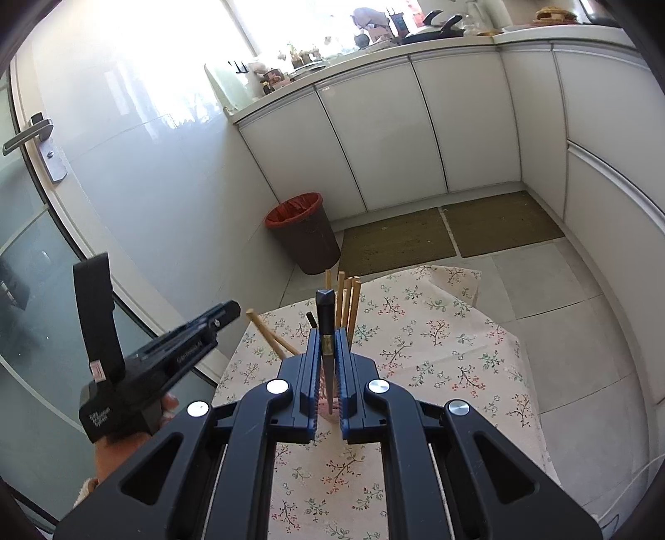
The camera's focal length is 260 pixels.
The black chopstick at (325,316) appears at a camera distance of 11.0 cm.
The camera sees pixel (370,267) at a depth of 104.1 cm.
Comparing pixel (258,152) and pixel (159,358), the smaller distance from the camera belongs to pixel (159,358).
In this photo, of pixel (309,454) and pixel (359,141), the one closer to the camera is pixel (309,454).
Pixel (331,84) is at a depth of 81.1 cm.
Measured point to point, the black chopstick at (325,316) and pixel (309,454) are 36.4 cm apart.
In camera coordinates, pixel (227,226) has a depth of 87.4 cm.
